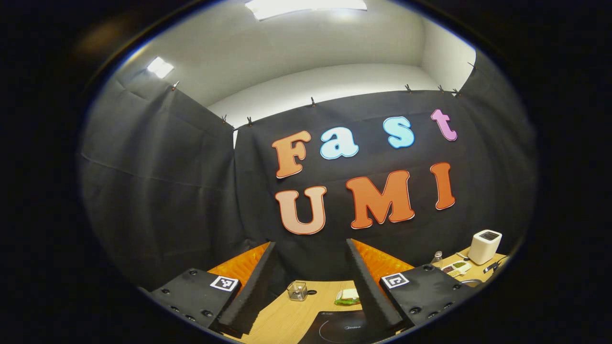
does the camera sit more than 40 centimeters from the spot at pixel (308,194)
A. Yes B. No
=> A
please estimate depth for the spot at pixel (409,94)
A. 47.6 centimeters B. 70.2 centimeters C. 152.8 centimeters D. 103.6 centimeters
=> B
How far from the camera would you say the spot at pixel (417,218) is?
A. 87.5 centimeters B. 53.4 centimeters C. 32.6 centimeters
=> B
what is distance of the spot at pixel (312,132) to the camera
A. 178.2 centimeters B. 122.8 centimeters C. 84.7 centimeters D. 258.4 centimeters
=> C
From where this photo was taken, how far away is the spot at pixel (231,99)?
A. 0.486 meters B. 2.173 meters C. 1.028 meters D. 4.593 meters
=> B
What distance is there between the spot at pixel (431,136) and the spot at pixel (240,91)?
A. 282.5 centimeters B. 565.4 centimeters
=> A
